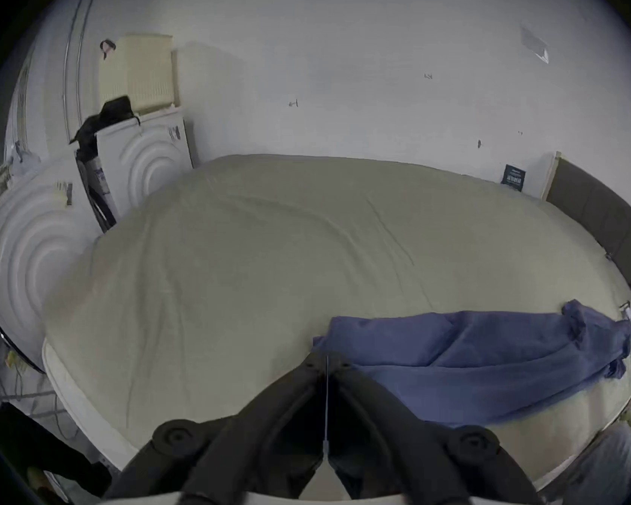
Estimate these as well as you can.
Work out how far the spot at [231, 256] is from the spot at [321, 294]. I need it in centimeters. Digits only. 17.8
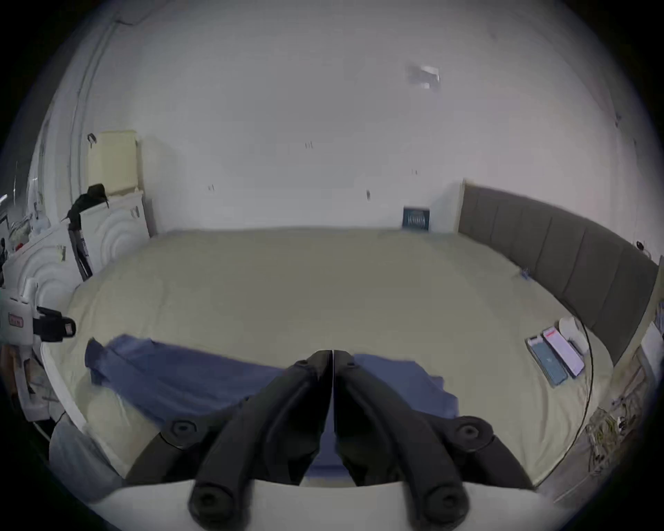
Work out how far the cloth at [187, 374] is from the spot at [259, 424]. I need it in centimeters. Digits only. 32.2
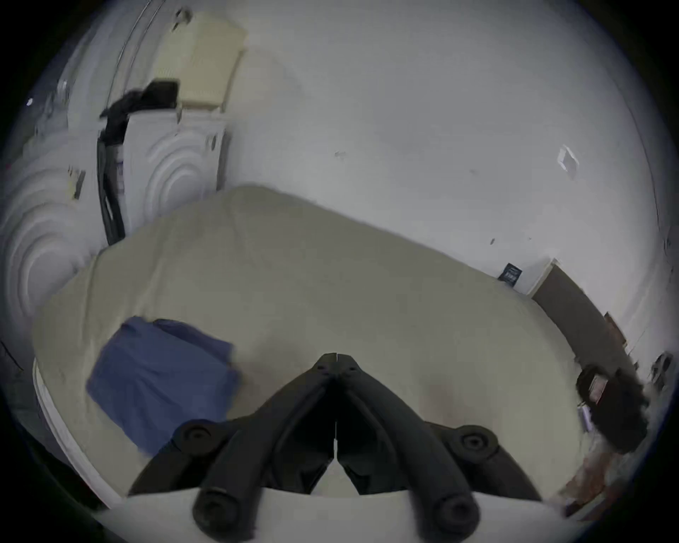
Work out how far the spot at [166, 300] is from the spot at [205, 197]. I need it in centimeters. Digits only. 54.9
